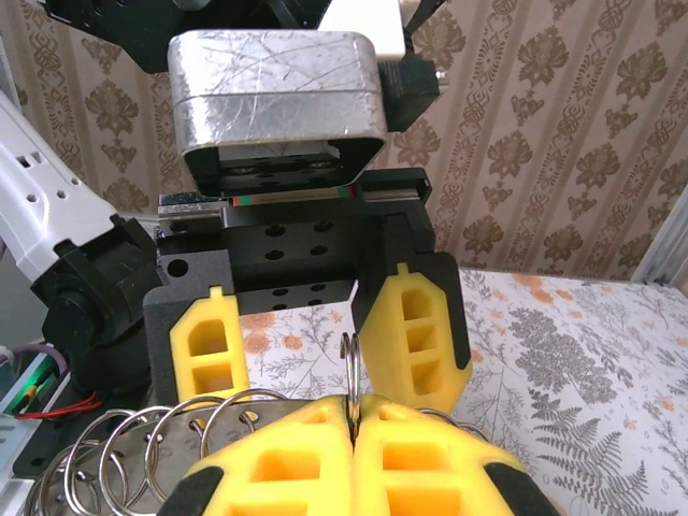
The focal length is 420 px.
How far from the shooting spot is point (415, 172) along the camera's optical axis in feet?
0.52

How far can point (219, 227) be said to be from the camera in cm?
14.0

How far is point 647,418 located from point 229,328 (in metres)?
0.48

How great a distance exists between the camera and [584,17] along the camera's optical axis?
0.53 meters

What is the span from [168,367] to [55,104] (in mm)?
607

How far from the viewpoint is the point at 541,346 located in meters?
0.50

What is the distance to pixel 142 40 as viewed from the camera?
0.571 feet

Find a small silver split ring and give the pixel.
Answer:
(349,371)

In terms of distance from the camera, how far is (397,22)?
89mm

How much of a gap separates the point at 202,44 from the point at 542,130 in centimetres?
62.7

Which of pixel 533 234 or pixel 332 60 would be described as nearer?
pixel 332 60

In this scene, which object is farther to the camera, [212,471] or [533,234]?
[533,234]

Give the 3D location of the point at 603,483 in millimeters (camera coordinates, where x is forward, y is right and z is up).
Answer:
(358, 221, -195)

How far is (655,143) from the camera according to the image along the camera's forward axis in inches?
24.37

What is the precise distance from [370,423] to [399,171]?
10.6cm

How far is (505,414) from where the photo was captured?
1.341 ft

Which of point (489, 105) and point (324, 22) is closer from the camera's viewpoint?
point (324, 22)

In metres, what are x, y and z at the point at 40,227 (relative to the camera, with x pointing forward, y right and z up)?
(0.280, -0.207, 0.020)
